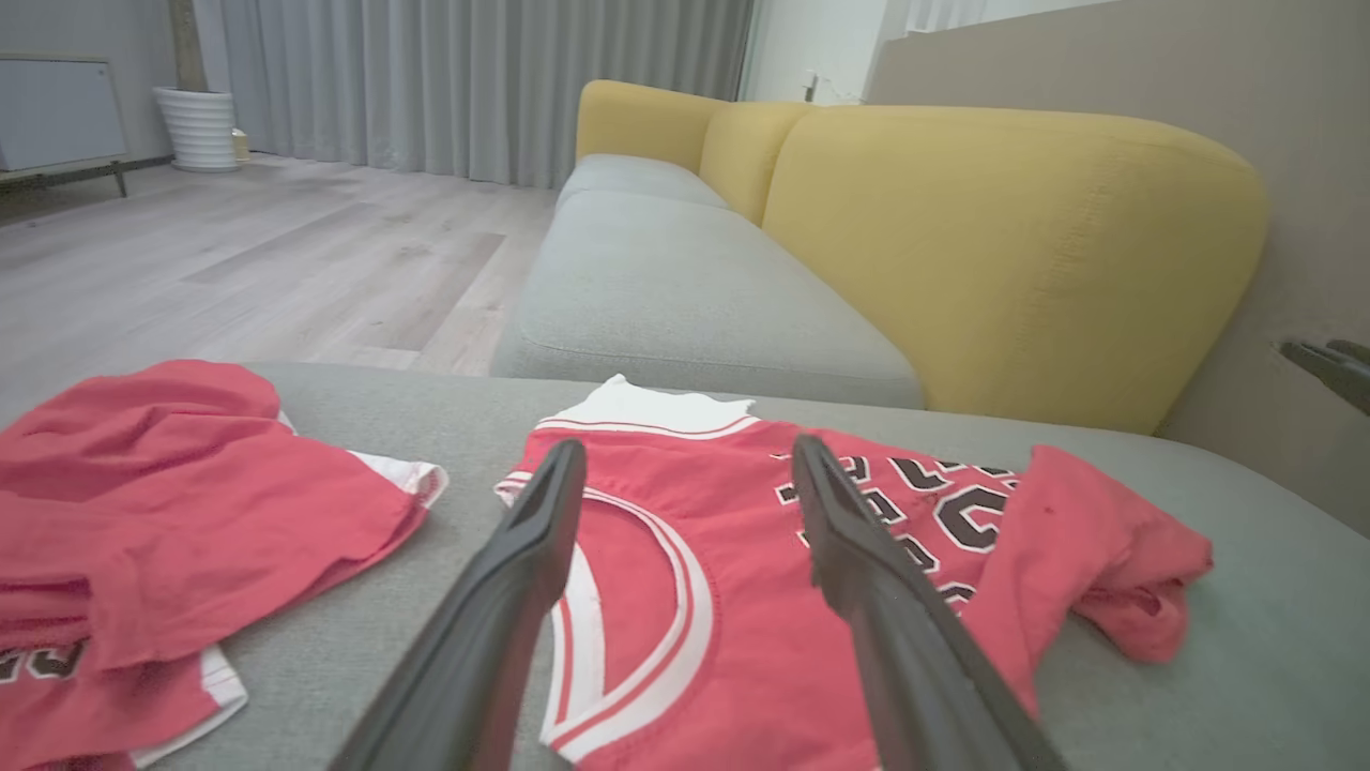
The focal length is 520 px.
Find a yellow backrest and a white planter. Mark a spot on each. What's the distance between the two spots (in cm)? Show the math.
Yellow backrest: at (1006, 246), depth ≈ 63.2 cm
White planter: at (198, 129), depth ≈ 240.2 cm
Gap in the image plane ≈ 298.8 cm
Depth gap = 240.2 - 63.2 = 177.0 cm
Straight-line distance = √(gap in the image plane² + depth gap²) = √(298.8² + 177.0²) = 347.3 cm
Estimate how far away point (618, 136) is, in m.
2.598
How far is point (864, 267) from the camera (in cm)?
96.0
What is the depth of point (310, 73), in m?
2.967
